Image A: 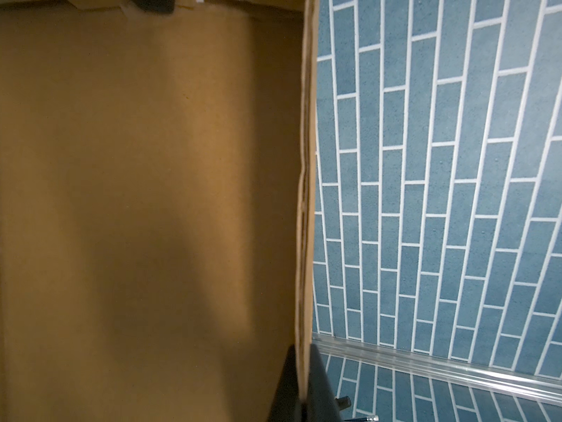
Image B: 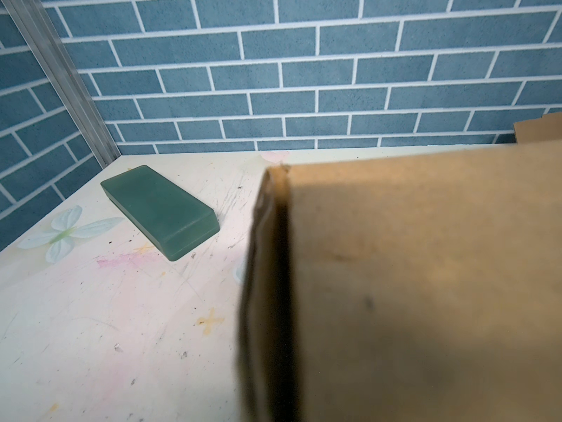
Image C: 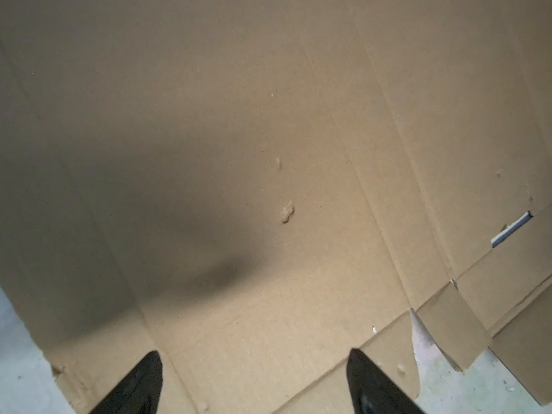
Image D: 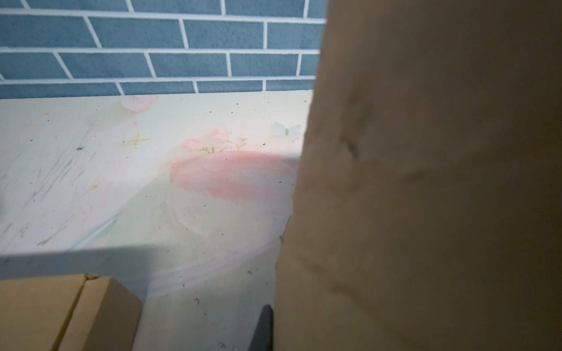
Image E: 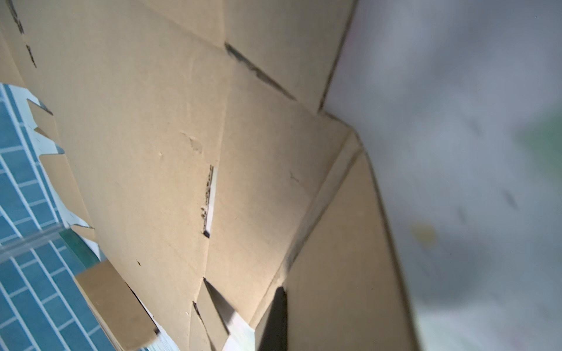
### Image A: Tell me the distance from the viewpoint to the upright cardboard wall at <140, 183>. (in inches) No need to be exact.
about 5 in

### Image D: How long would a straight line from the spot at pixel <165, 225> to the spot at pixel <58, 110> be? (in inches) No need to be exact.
about 11 in

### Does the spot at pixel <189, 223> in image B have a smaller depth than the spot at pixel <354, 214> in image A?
yes

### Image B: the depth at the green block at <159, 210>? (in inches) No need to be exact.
about 12 in

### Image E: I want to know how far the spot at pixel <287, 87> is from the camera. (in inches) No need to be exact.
about 3 in

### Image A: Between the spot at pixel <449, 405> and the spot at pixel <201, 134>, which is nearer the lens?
the spot at pixel <201, 134>

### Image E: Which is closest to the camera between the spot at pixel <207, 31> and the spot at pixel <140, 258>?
the spot at pixel <207, 31>

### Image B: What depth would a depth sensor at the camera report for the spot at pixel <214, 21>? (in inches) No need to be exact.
about 16 in

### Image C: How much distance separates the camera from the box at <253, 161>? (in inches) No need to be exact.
about 6 in

